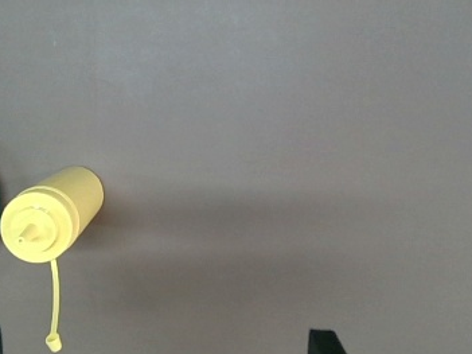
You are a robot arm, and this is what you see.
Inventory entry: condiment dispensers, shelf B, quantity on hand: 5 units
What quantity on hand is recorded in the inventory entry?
The recorded quantity on hand is 5 units.

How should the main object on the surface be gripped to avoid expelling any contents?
Gently around the body, without squeezing

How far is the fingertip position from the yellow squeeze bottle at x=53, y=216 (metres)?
0.29 meters

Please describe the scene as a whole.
A yellow squeeze bottle with a cap and a dangling strap is at the left of a plain grey surface. Soft shadows extend across the surface to the right of it. A small black tip protrudes into view at the bottom edge, and the rest of the surface is largely empty.

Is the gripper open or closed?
This cannot be determined with certainty, as only a small dark tip is clearly visible at the bottom edge.

